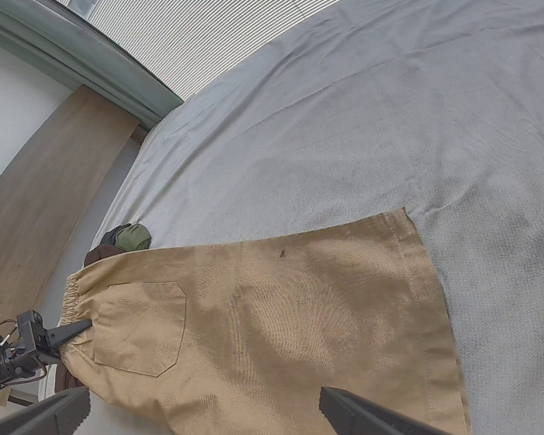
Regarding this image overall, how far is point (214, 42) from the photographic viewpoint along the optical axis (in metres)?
1.03

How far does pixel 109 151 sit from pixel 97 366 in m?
1.13

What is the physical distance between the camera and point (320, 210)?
0.30 meters

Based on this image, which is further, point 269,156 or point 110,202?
point 110,202

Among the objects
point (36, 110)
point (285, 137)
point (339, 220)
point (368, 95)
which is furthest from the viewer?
point (36, 110)

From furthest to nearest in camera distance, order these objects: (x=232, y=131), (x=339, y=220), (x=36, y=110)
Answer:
(x=36, y=110), (x=232, y=131), (x=339, y=220)

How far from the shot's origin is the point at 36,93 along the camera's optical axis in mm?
847

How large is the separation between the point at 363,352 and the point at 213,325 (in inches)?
6.24

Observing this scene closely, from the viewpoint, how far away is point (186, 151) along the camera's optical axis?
69.0 cm

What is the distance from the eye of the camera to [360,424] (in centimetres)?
6.4

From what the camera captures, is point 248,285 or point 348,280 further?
point 248,285

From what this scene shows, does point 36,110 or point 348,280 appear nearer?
point 348,280

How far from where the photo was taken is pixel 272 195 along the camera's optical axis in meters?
0.36

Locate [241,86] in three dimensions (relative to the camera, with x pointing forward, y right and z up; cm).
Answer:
(75.0, -7.7, 41.1)

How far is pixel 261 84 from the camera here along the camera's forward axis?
63.8 cm

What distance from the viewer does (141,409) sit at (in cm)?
19.9

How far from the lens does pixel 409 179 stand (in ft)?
0.84

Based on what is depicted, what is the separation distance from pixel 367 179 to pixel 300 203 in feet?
0.28

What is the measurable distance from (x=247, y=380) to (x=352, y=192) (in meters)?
0.23

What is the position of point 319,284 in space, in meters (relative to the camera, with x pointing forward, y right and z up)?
(0.233, 0.046, -0.062)

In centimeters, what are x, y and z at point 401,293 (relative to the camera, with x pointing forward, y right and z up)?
(18.9, 10.6, -5.6)

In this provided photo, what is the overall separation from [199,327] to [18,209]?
3.181 ft
